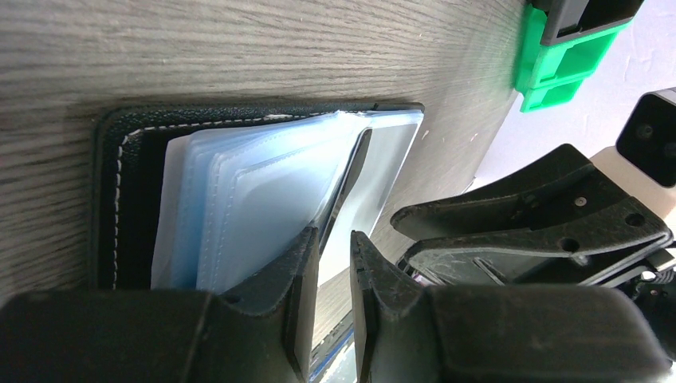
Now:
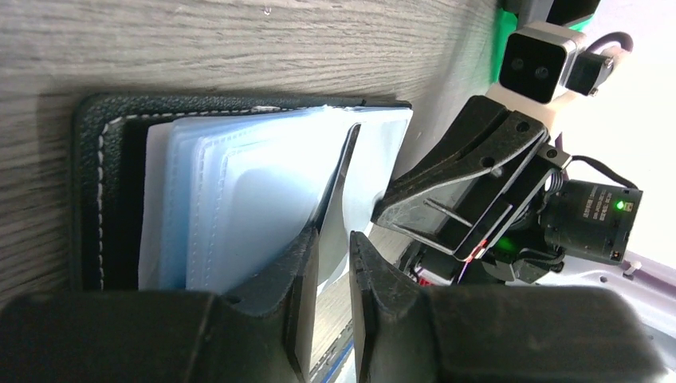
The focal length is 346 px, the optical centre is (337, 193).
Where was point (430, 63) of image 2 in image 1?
[442, 52]
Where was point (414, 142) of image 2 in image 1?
[420, 141]
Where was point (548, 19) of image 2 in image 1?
[582, 19]
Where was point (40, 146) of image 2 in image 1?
moved
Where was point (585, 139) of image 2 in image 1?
hidden
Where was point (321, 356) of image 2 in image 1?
hidden
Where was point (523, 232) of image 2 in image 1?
hidden
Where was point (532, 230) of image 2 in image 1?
hidden
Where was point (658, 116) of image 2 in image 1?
out of view
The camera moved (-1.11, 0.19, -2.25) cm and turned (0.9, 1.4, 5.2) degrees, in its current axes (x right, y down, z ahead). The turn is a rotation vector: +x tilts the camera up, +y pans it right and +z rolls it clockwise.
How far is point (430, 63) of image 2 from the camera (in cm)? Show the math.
Match in image 1: (442, 52)
Lens distortion: small
Corrected for the turn = (442, 52) rotated by (-0.9, -1.4, -5.2) degrees = (419, 51)
Disparity in y = 51 - 63 = -12 px
Pixels from centre = 51 - 193 = -142 px
Depth = (focal length * move down - pixels from centre * move ahead) / disparity = (346 * 0.19 - (-142) * (-2.25)) / (-12) = (65.74 - 319.5) / (-12) = -253.76 / (-12) = 21.1 cm
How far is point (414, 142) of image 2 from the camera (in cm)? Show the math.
Match in image 1: (420, 141)
Lens distortion: small
Corrected for the turn = (420, 141) rotated by (-0.9, -1.4, -5.2) degrees = (406, 140)
Disparity in x = 406 - 414 = -8 px, too small to triangulate
Depth by eye ≈ 25.8 cm
